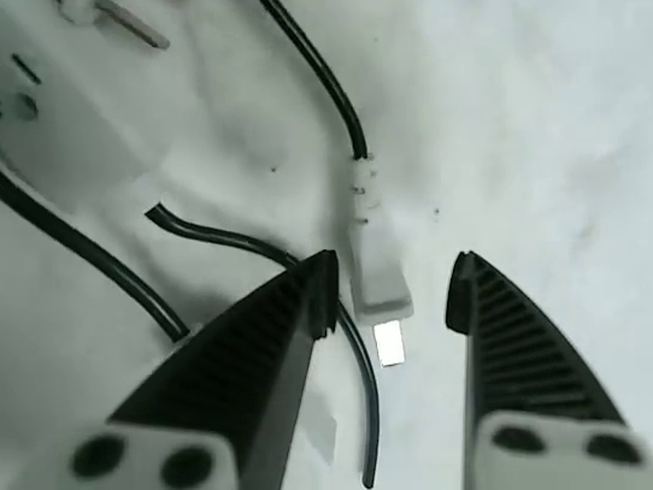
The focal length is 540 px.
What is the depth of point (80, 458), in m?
0.07
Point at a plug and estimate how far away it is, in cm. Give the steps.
Position in the image: (381, 290)
Opposite edges: (353, 267), (399, 256)
Size in the image = √((399 - 353)² + (267 - 256)²) = 47 px
True size ≈ 1.3 cm
Distance from the camera = focal length × true size / size in the image = 540 × 1.3 / 47 = 14.9 cm
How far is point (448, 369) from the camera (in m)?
0.16
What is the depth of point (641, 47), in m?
0.12
